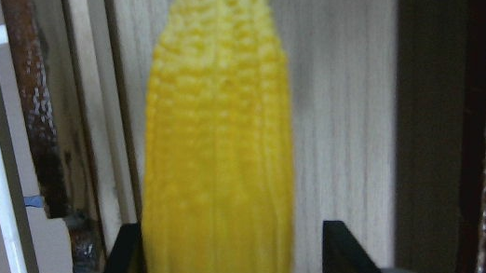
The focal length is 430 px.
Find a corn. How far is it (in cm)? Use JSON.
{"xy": [218, 197], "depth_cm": 14.8}
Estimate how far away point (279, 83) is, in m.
0.156
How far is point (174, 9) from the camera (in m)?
0.158
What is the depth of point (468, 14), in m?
0.151
